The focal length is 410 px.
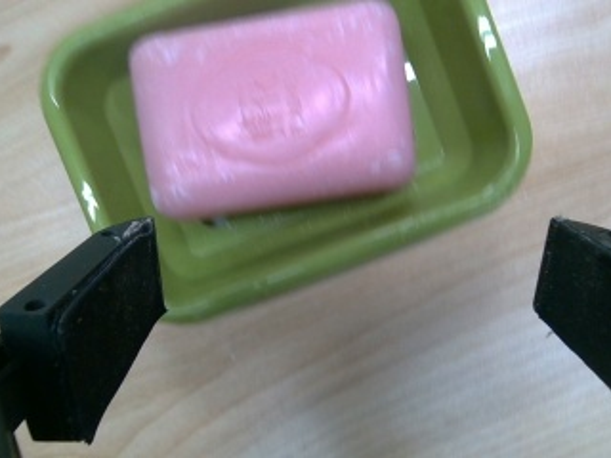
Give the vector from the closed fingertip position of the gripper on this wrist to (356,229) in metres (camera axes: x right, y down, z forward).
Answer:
(0.005, -0.006, 0.016)

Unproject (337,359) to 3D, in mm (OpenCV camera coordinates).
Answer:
(12, 49, 156)

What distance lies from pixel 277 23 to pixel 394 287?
3.82 inches

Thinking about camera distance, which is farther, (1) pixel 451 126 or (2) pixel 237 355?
(2) pixel 237 355

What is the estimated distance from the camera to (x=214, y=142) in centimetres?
11.1

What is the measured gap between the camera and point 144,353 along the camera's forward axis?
0.522 ft

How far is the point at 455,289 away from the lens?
15.3 cm

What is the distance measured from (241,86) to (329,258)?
0.054m

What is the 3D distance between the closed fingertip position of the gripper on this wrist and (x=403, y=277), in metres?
0.050

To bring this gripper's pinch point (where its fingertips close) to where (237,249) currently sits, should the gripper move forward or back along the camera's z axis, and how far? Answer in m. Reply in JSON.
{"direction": "forward", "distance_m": 0.032}

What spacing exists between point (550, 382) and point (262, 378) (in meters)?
0.108

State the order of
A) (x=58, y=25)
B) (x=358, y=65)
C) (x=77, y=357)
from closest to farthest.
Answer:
(x=77, y=357)
(x=358, y=65)
(x=58, y=25)

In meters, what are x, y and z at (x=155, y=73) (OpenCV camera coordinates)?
(-0.041, -0.042, 0.111)

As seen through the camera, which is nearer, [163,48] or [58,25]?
[163,48]

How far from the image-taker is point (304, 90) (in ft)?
0.358

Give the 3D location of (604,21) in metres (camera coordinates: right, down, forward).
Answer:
(0.105, -0.073, 0.145)

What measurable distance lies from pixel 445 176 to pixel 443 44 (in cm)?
4.1

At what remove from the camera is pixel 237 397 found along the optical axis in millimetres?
159

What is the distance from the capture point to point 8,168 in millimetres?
158

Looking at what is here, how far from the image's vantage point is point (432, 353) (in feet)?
0.507

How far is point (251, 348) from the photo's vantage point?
157mm

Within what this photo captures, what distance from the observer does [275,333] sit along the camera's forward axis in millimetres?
157

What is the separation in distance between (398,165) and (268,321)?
0.260 ft

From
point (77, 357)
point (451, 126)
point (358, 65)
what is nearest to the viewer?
point (77, 357)

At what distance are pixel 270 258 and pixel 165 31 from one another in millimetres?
76

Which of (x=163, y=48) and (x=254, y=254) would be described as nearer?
(x=163, y=48)

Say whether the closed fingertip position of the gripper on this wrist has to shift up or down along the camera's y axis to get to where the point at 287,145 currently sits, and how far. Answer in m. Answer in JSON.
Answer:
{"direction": "up", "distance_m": 0.029}
